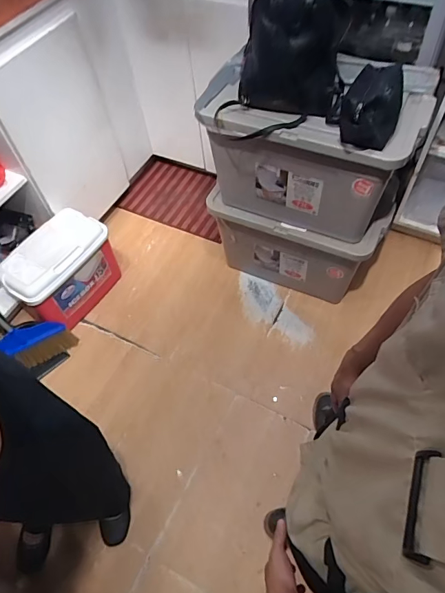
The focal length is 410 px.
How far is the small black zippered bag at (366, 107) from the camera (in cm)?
104.5
